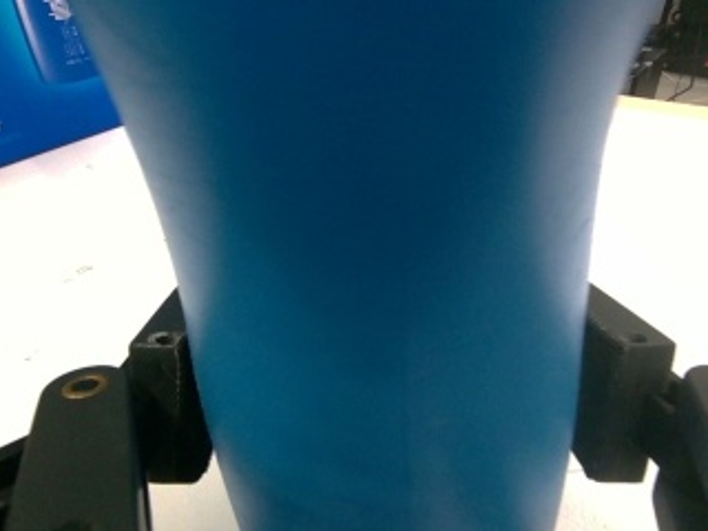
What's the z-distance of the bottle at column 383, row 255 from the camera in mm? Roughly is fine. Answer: 49 millimeters.
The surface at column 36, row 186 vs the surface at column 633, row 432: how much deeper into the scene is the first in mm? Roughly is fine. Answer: 253 millimeters.
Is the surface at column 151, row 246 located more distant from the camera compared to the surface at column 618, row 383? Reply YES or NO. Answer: YES.
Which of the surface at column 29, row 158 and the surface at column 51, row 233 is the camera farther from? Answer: The surface at column 29, row 158.
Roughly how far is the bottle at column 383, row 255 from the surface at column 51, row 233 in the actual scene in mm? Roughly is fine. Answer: 284 millimeters.
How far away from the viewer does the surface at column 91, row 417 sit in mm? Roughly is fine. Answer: 60 millimeters.
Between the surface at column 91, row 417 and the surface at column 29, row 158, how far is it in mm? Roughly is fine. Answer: 397 millimeters.
